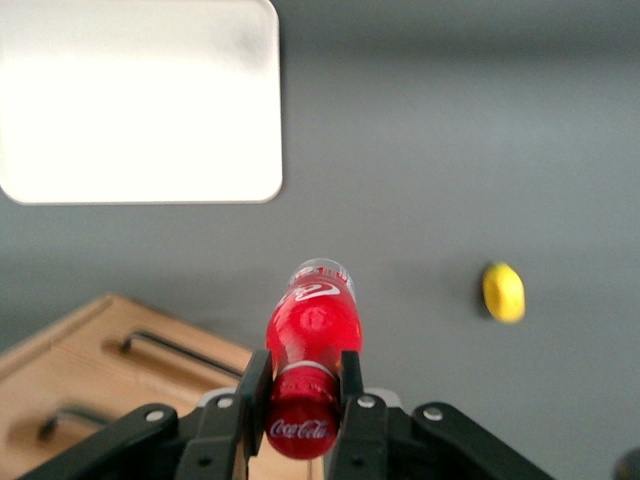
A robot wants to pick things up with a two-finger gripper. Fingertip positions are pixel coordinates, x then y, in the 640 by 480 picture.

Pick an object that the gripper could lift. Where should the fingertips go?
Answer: [[476, 299], [526, 290]]

